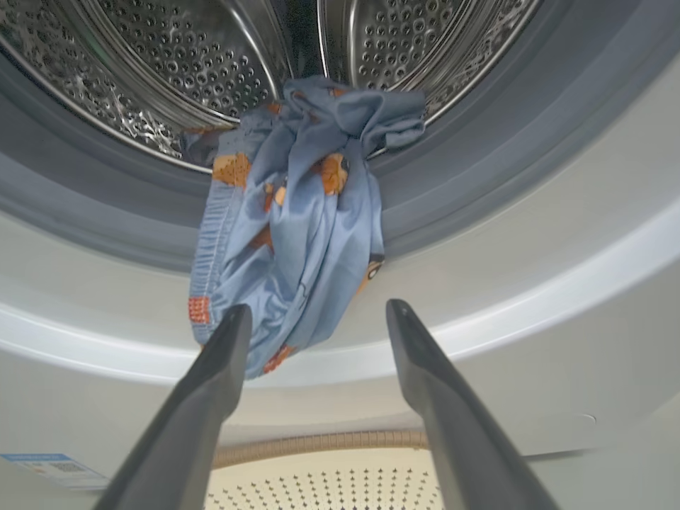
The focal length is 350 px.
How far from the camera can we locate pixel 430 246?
196 mm

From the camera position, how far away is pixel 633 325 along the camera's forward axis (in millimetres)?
221

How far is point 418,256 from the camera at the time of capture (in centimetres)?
19.8

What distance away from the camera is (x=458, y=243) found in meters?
0.194

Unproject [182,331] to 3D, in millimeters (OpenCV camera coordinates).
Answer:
(-102, 50, 217)

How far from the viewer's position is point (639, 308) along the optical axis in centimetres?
21.2

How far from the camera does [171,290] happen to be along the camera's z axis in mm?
199

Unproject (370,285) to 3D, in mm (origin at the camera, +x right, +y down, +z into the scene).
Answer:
(18, 18, 207)

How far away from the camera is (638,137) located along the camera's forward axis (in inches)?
6.16

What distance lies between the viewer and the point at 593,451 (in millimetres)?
427

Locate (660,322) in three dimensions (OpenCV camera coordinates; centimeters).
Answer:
(19.4, 4.1, 21.9)

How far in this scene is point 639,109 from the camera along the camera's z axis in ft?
0.494

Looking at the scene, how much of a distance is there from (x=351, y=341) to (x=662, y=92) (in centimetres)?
19.5

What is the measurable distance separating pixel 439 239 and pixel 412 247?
0.015 m
